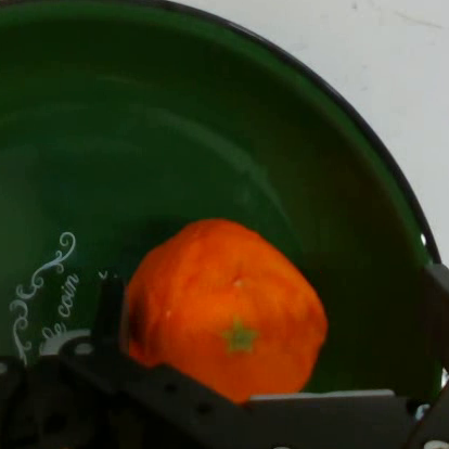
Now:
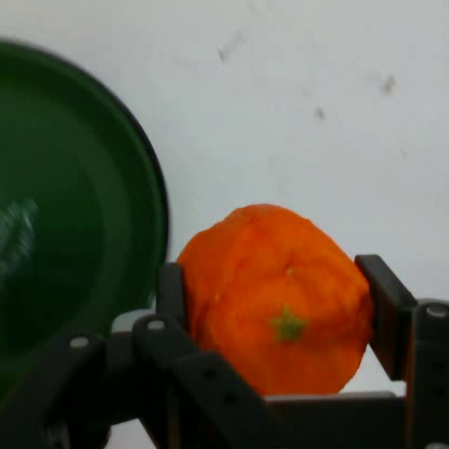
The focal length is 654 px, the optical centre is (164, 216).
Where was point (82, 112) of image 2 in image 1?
[269, 125]
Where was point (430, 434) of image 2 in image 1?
on the gripper
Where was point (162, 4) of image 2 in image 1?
out of view
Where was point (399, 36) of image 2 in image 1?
out of view
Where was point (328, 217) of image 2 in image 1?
out of view
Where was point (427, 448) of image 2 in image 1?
on the gripper
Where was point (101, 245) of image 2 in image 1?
hidden
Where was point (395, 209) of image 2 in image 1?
out of view
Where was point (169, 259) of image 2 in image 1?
hidden
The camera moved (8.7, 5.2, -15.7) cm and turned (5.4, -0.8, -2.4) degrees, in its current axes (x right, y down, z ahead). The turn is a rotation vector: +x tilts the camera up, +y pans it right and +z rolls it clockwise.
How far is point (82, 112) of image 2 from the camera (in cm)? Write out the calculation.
In image 1: (269, 125)
Lens distortion: small
With the camera's turn undone = (269, 125) rotated by (-5.4, 0.8, 2.4) degrees = (280, 192)
Disparity in x = 280 − 82 = 198 px
Pixels from centre = 280 − 164 = 116 px
Depth = (focal length × move right − pixels from centre × move ahead) ÷ disparity = (654 × 8.7 − 116 × (-15.7)) ÷ 198 = (5689.8 − (-1821.2)) ÷ 198 = 7511 ÷ 198 = 37.9 cm
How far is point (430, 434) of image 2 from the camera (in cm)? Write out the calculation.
In image 1: it moves with the camera, so can't triangulate
Depth by eye ≈ 9.7 cm
